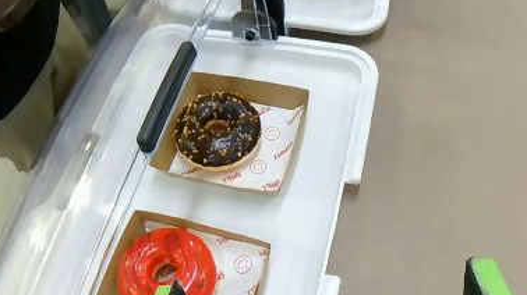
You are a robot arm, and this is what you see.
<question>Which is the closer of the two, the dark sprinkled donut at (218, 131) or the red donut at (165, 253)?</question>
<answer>red donut</answer>
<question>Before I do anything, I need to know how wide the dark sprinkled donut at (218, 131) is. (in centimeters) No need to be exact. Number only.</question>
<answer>9</answer>
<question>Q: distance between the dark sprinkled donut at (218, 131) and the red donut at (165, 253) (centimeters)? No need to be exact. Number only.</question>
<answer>15</answer>
